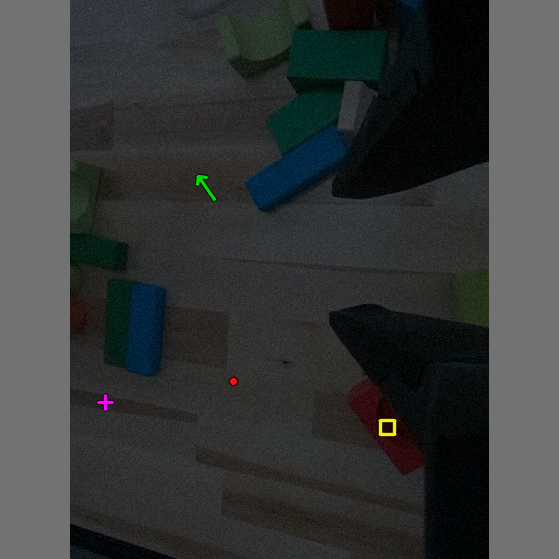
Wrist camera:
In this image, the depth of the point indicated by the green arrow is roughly 30.4 centimeters.
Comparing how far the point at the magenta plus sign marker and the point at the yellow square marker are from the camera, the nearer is the point at the yellow square marker.
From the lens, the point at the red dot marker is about 30.7 centimeters away.
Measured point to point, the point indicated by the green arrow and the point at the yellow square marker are 23.5 centimeters apart.
